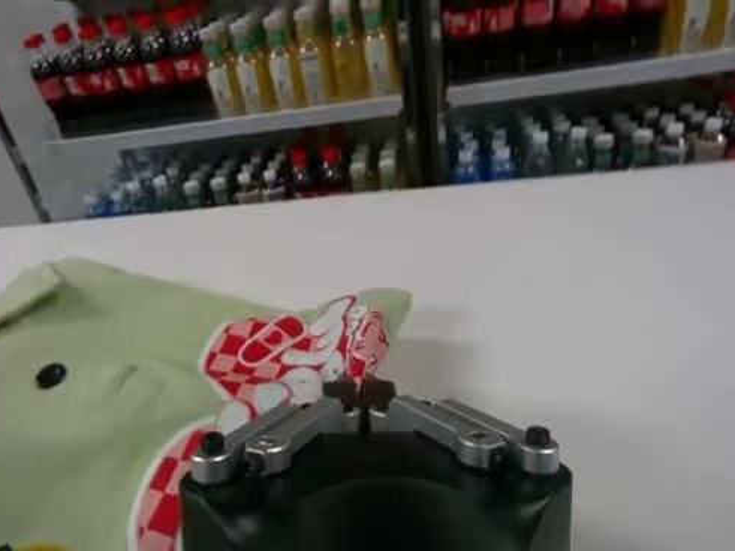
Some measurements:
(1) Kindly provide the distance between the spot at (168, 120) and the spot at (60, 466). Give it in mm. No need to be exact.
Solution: 1105 millimeters.
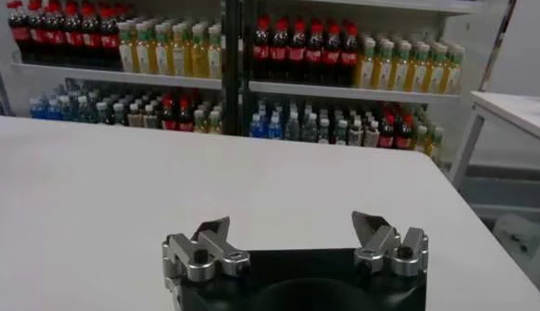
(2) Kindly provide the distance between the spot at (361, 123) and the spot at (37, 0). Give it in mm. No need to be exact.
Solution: 1460 millimeters.
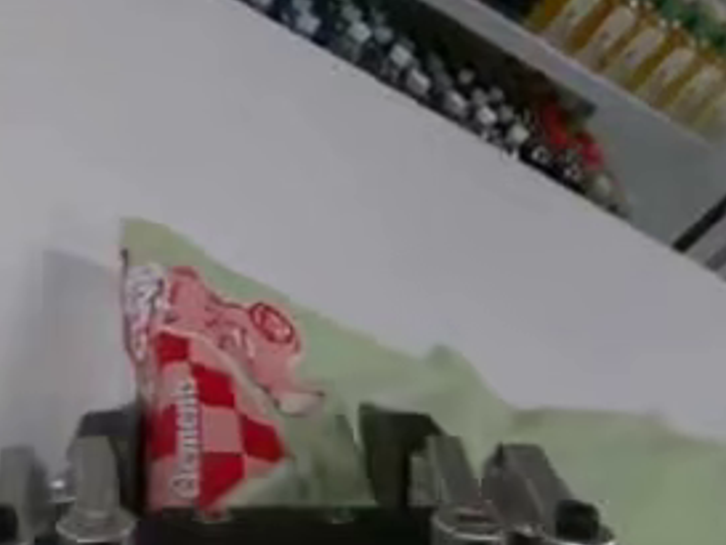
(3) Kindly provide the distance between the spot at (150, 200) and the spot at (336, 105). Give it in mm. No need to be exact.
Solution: 207 millimeters.
